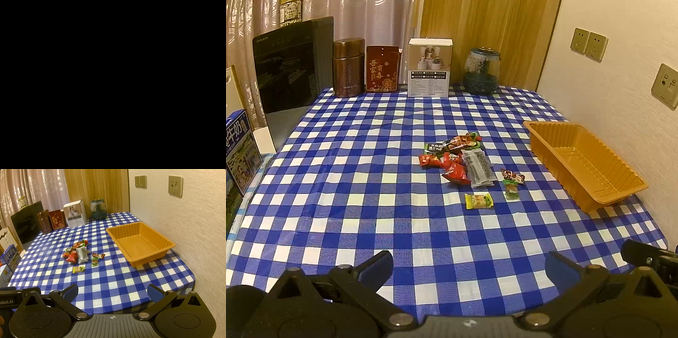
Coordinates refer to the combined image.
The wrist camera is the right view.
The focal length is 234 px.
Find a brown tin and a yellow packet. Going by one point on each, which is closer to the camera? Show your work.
Brown tin: at (348, 68), depth ≈ 57.5 cm
Yellow packet: at (479, 201), depth ≈ 38.3 cm
Depths: 38.3 < 57.5
Answer: yellow packet
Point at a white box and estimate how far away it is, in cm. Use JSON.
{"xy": [430, 71], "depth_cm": 63.6}
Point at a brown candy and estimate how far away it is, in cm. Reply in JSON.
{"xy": [513, 176], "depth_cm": 44.2}
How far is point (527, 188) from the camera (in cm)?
44.3
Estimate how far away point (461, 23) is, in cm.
64.7
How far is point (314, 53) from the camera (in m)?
0.62
